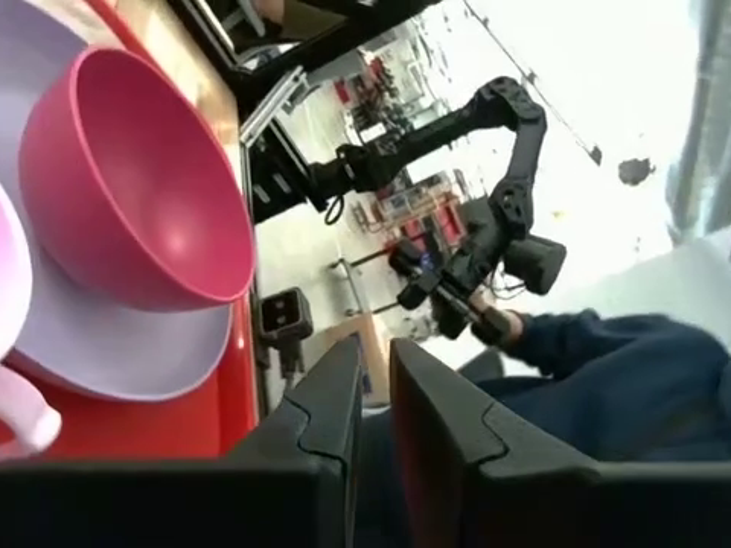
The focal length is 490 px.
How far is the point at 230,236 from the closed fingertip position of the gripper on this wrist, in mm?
248

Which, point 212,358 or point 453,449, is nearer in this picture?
point 453,449

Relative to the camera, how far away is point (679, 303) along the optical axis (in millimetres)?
3323

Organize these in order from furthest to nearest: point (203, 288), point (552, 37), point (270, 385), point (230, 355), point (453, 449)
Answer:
1. point (552, 37)
2. point (270, 385)
3. point (230, 355)
4. point (203, 288)
5. point (453, 449)

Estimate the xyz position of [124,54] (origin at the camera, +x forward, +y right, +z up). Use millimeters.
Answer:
(263, -133, 121)

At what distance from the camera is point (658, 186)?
371.1 centimetres

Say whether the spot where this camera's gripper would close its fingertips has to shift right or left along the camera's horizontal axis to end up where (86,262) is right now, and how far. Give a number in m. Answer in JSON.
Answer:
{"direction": "left", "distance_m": 0.133}

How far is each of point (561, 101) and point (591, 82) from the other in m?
0.300

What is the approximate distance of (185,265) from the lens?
1.042 ft

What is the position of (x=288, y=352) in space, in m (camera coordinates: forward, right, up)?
(0.480, -0.076, -0.077)

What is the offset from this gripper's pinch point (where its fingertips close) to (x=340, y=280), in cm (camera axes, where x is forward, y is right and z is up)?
(387.9, -21.3, -3.6)

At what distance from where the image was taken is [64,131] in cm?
20.2

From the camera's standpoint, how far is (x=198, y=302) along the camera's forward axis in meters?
0.250

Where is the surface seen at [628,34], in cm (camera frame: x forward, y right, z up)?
(357.5, 184.5, 169.0)

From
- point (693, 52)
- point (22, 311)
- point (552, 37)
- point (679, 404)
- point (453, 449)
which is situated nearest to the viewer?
point (453, 449)

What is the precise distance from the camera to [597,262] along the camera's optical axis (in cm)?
388.9

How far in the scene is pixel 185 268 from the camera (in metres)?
0.317

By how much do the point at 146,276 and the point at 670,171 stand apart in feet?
13.645

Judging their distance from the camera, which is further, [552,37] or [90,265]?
[552,37]

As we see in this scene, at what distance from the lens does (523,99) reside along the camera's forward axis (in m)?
0.748

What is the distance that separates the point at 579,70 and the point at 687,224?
4.685ft

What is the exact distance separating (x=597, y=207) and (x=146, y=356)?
416.8 centimetres

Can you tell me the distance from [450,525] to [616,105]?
439.7cm

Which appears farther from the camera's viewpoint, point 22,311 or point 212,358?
point 212,358

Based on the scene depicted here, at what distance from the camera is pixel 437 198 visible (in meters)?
4.597

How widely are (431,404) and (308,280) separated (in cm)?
325.2

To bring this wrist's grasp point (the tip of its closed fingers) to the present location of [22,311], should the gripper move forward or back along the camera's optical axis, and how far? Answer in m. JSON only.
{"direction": "forward", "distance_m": 0.022}
